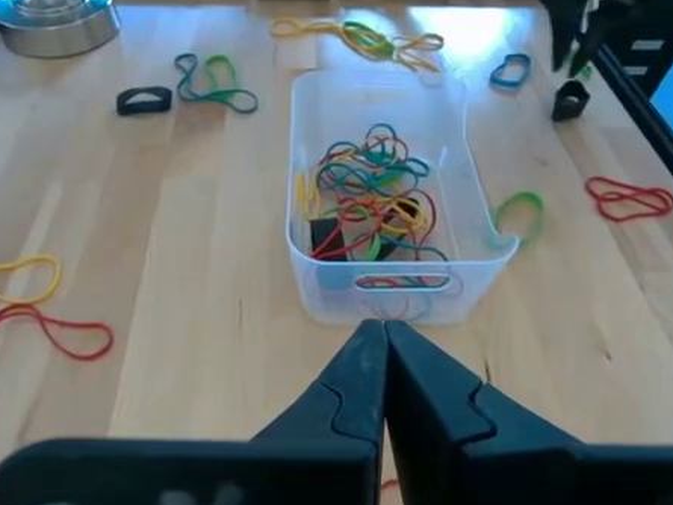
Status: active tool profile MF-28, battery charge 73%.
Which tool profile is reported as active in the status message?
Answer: The active tool profile is MF-28.
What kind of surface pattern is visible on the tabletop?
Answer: Light wood grain
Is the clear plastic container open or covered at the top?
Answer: Open at the top
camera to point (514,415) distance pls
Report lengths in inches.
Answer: 2.5 inches
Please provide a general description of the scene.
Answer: A clear plastic container holding a tangle of colourful bands sits on a light wooden tabletop. More bands in red, yellow, green, blue and black are scattered around it. Dark gripper fingers reach into view from the bottom of the image, and another dark device is partly visible at the upper right.
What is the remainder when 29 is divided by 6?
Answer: The remainder when 29 is divided by 6 is 5.
